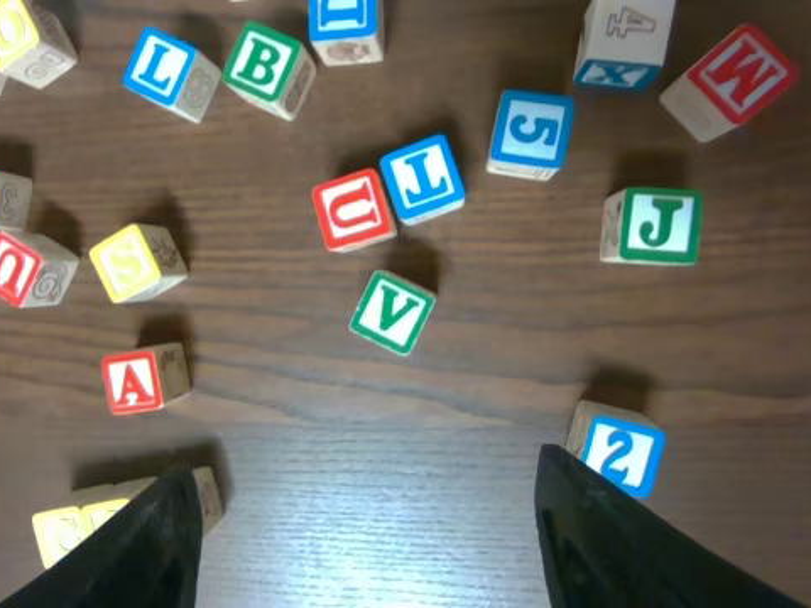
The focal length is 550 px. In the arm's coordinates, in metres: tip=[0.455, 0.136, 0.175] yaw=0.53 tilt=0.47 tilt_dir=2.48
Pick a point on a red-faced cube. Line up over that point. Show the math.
Red-faced cube: at (350, 196)
Where the gripper would land: (419, 372)
Gap right in the image ≈ -0.029 m
Gap up in the image ≈ 0.081 m
Image right, in the arm's axes = (cos(yaw), sin(yaw)) = (cos(0.53), sin(0.53)) = (0.863, 0.506)
Image up, in the arm's axes = (-sin(yaw), cos(yaw)) = (-0.506, 0.863)
Move = gap right × image right + gap up × image up = -0.029 × (0.863, 0.506) + 0.081 × (-0.506, 0.863) = (-0.066, 0.055) m
Target = tip + move = (0.455, 0.136) + (-0.066, 0.055) = (0.389, 0.191) m
Distance to move = √((-0.066)² + 0.055²) = 0.086 m
Lined up to begin with (within 0.02 m)? 0.086 ≥ 0.02, so no
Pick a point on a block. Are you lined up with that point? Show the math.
Block: at (745, 73)
Where the gripper would land: (419, 372)
Gap right in the image ≈ 0.128 m
Gap up in the image ≈ 0.126 m
Image right, in the arm's axes = (cos(yaw), sin(yaw)) = (cos(0.53), sin(0.53)) = (0.863, 0.506)
Image up, in the arm's axes = (-sin(yaw), cos(yaw)) = (-0.506, 0.863)
Move = gap right × image right + gap up × image up = 0.128 × (0.863, 0.506) + 0.126 × (-0.506, 0.863) = (0.047, 0.174) m
Target = tip + move = (0.455, 0.136) + (0.047, 0.174) = (0.502, 0.310) m
Distance to move = √(0.047² + 0.174²) = 0.180 m
Lined up (within 0.02 m)? 0.180 ≥ 0.02, so no
